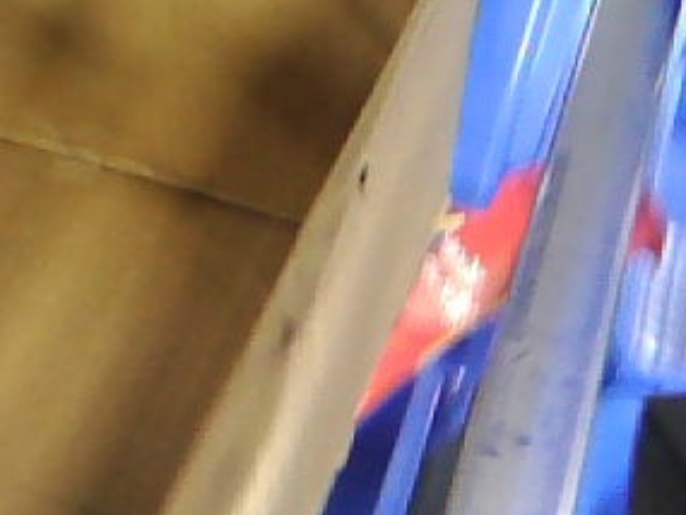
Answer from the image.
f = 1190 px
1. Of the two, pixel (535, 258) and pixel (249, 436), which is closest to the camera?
pixel (249, 436)
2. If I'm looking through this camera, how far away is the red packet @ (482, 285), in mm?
483mm
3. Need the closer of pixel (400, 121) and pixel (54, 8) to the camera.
pixel (400, 121)
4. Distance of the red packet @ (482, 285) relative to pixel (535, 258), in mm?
25mm
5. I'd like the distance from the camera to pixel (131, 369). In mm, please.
443mm
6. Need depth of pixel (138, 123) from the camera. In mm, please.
481mm
